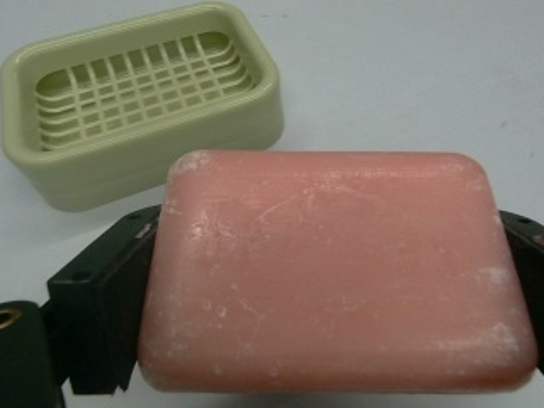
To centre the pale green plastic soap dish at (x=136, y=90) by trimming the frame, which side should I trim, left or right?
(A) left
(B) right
(B) right
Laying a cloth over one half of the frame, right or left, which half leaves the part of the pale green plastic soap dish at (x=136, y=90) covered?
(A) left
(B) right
(A) left
